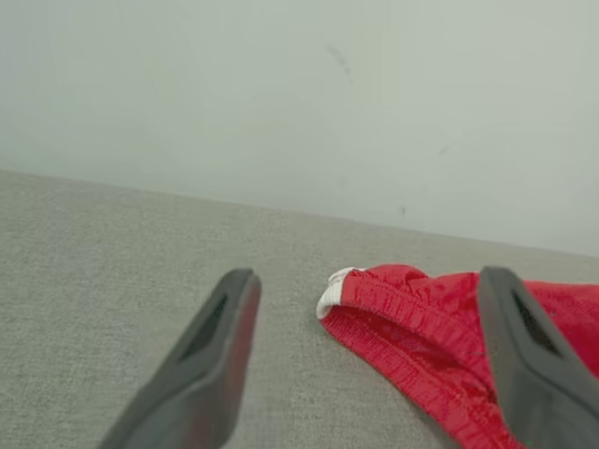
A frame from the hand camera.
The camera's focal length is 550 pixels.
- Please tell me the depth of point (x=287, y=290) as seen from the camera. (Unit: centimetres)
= 31.5
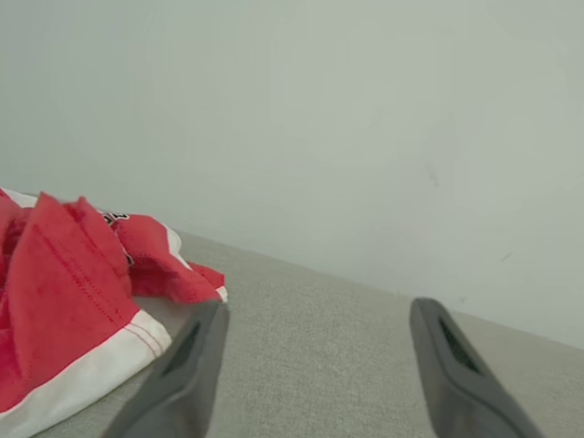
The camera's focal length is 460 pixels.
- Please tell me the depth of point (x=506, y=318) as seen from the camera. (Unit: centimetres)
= 72.1
